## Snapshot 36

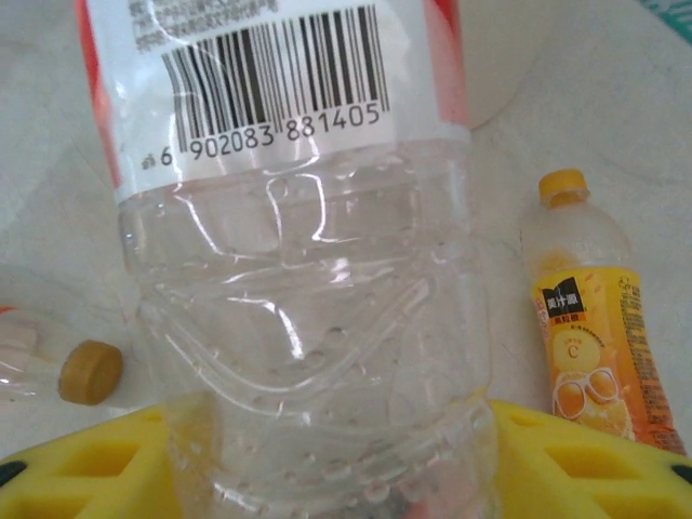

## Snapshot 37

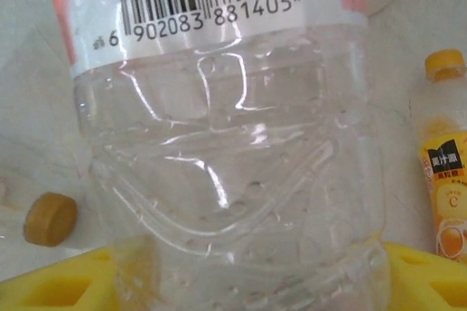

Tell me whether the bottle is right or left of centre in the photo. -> right
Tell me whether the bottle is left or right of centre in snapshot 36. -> right
